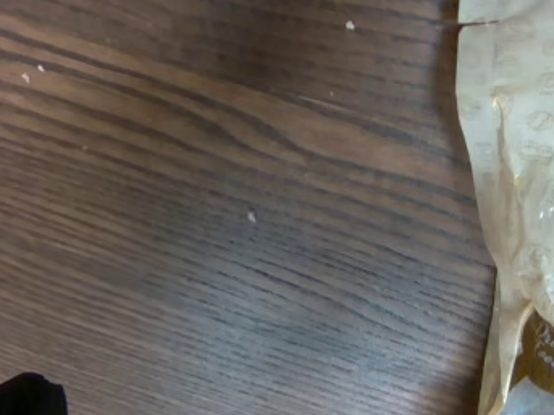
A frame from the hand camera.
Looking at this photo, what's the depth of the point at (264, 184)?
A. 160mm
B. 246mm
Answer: A
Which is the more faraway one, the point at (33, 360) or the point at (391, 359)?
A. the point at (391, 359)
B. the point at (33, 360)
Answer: B
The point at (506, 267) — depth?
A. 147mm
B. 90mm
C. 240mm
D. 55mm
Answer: A
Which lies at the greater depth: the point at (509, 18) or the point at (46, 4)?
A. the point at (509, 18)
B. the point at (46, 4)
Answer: B
